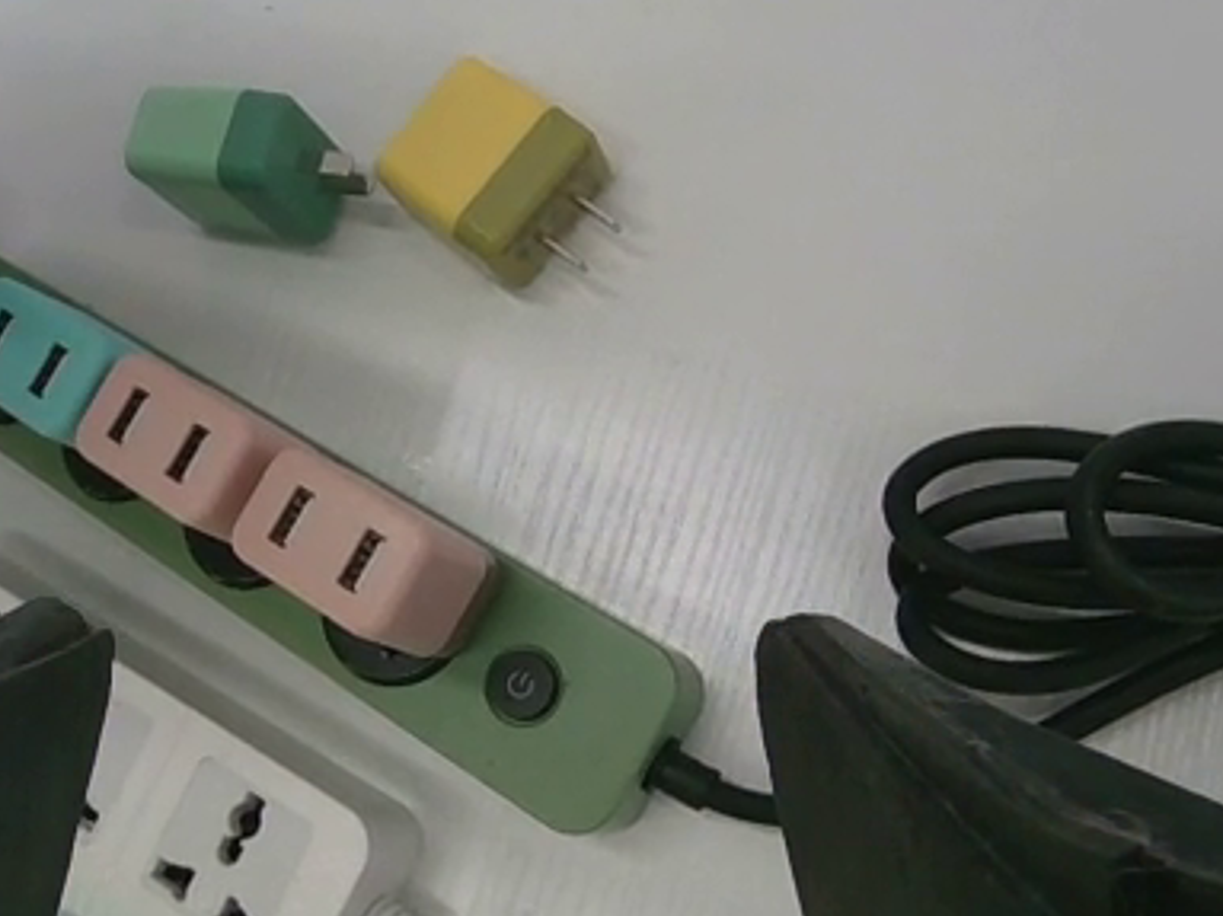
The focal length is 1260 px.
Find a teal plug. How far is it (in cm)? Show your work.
Pixel: (241, 161)
Edges: (126, 151), (367, 179)
Size in pixels = sqrt((367 - 126)^2 + (179 - 151)^2) = 243 px
Physical size: about 6.3 cm
Distance from the camera = focal length * physical size / size in pixels = 1260 * 6.3 / 243 = 32.7 cm
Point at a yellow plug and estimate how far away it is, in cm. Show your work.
Pixel: (490, 167)
Edges: (417, 110), (571, 224)
Size in pixels = sqrt((571 - 417)^2 + (224 - 110)^2) = 192 px
Physical size: about 4.8 cm
Distance from the camera = focal length * physical size / size in pixels = 1260 * 4.8 / 192 = 31.5 cm
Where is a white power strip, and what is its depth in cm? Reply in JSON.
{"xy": [241, 856], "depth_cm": 28.2}
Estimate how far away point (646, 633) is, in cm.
29.3
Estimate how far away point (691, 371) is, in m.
0.304
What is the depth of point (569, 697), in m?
0.267
